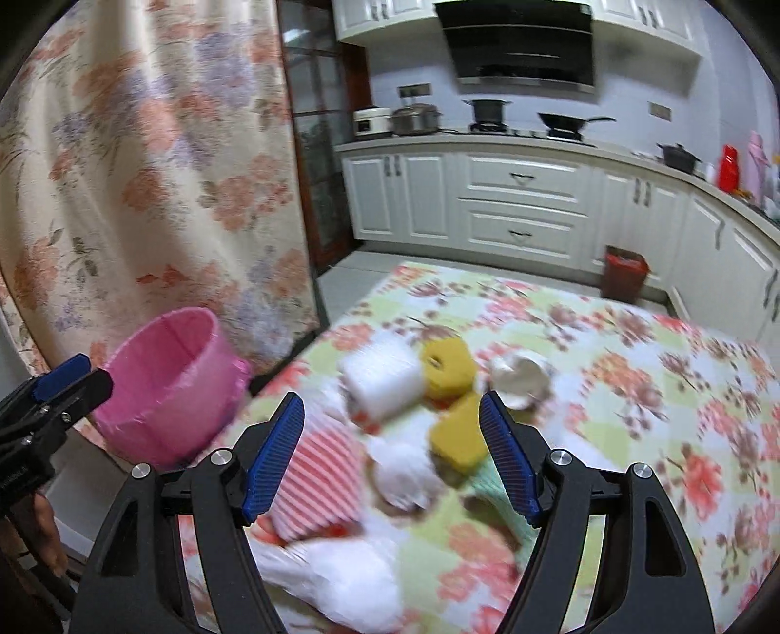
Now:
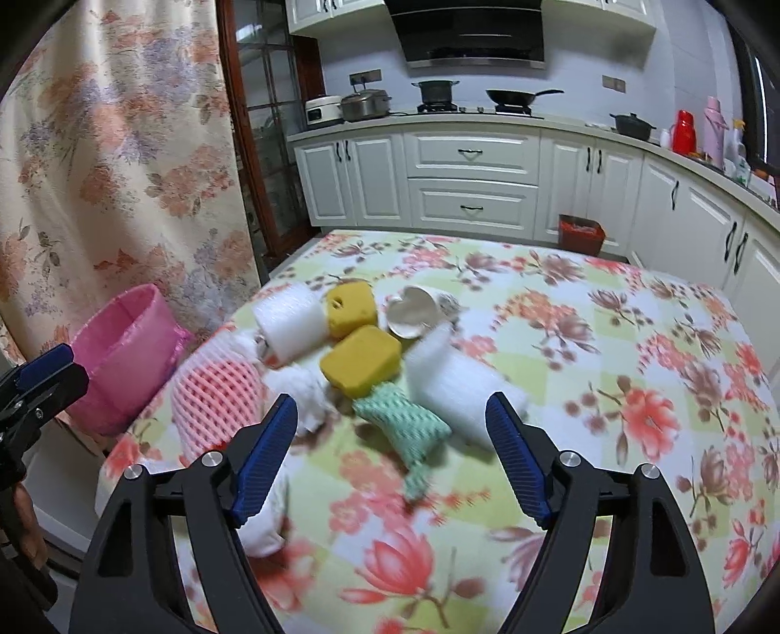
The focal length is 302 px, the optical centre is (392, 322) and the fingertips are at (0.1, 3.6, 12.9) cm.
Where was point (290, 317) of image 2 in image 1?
[387, 377]
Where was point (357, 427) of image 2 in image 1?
[464, 499]
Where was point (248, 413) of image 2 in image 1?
[355, 490]
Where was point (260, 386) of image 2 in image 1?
[364, 459]
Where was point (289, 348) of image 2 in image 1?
[383, 409]
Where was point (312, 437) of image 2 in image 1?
[419, 511]
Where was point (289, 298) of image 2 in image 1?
[385, 355]
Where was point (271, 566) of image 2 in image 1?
out of view
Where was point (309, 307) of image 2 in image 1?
[411, 368]
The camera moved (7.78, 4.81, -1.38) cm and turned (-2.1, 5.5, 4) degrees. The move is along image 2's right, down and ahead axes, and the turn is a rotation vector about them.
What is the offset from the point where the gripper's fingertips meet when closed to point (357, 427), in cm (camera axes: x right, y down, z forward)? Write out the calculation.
Same point in image 1: (464, 499)
Lens distortion: too large to triangulate
Estimated depth ≈ 23.9 cm
Right of the camera ≈ -2.9 cm
Down from the camera ≈ 8.7 cm
Offset = (right, down, depth) - fingertips = (-2.9, 8.7, 23.9) - (0.1, 3.6, 12.9) = (-3.0, 5.1, 11.0) cm
Between the fingers? no
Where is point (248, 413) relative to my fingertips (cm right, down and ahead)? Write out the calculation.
Same point in image 1: (355, 490)
Lens distortion: too large to triangulate
Estimated depth ≈ 21.8 cm
Right of the camera ≈ -11.7 cm
Down from the camera ≈ 7.4 cm
Offset = (right, down, depth) - fingertips = (-11.7, 7.4, 21.8) - (0.1, 3.6, 12.9) = (-11.8, 3.8, 8.9) cm
Between the fingers? no
